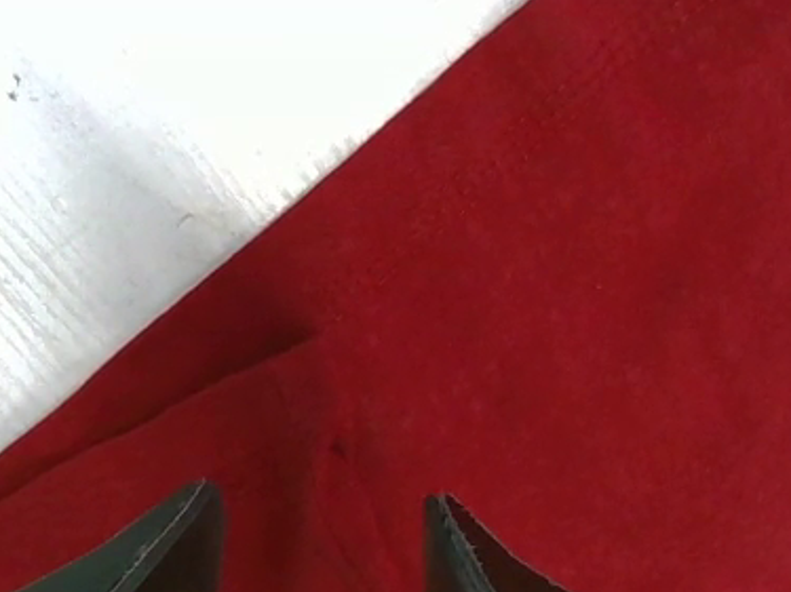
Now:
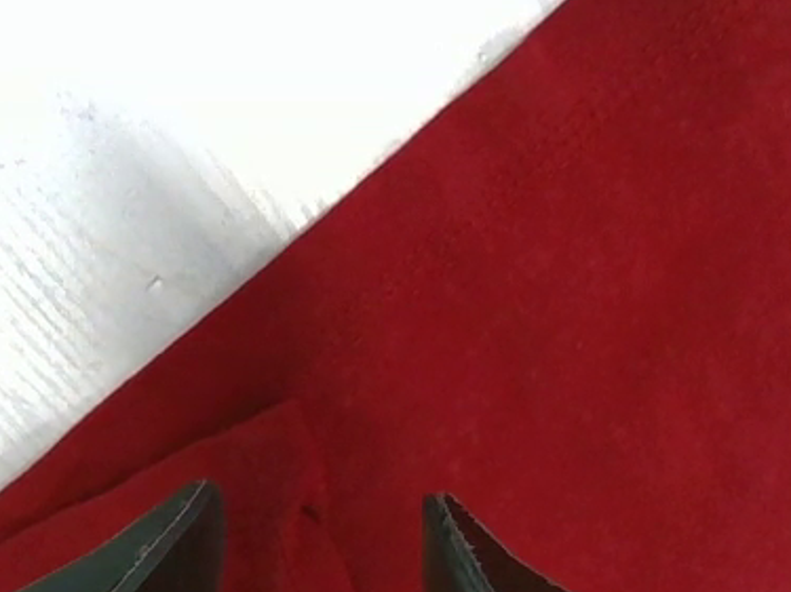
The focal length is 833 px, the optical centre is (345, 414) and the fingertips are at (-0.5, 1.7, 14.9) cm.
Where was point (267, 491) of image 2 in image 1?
[297, 424]
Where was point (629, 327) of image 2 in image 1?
[646, 268]
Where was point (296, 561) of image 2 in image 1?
[326, 494]
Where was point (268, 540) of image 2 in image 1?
[297, 474]
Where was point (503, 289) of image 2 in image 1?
[525, 230]
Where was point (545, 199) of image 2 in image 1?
[566, 140]
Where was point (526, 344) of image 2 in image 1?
[547, 285]
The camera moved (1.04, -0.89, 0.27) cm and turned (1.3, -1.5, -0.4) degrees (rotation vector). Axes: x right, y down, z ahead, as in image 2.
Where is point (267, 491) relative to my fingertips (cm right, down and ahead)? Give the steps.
In image 1: (297, 424)
Lens distortion: small
With the camera's turn undone = (297, 424) rotated by (-1.3, 1.5, 0.4) degrees = (319, 443)
Parallax in x = 319 − 267 = 52 px
Pixels from centre = 319 − 345 = -26 px
Depth = (focal length × move right − pixels from centre × move ahead) / parallax = (833 × 1.04 − (-26) × 0.27) / 52 = (866.32 − (-7.02)) / 52 = 873.34 / 52 = 16.8 cm
Right of the camera = (x − centre x) × depth / focal length = (267 − 345) × 16.8 / 833 = -1.6 cm
Down from the camera = (y − centre y) × depth / focal length = (491 − 414) × 16.8 / 833 = 1.6 cm
Offset = (right, down, depth) − fingertips = (-1.6, 1.6, 16.8) − (-0.5, 1.7, 14.9) = (-1.1, -0.1, 1.9) cm
Between the fingers? maybe
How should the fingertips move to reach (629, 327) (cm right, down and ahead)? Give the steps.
In image 1: (646, 268)
Lens distortion: small
With the camera's turn undone = (646, 268) rotated by (-1.3, 1.5, 0.4) degrees = (671, 288)
Parallax in x = 671 − 629 = 42 px
Pixels from centre = 671 − 345 = 326 px
Depth = (focal length × move right − pixels from centre × move ahead) / parallax = (833 × 1.04 − 326 × 0.27) / 42 = (866.32 − 88.02) / 42 = 778.3 / 42 = 18.5 cm
Right of the camera = (x − centre x) × depth / focal length = (629 − 345) × 18.5 / 833 = 6.3 cm
Down from the camera = (y − centre y) × depth / focal length = (327 − 414) × 18.5 / 833 = -1.9 cm
Offset = (right, down, depth) − fingertips = (6.3, -1.9, 18.5) − (-0.5, 1.7, 14.9) = (6.8, -3.6, 3.6) cm
Between the fingers? no
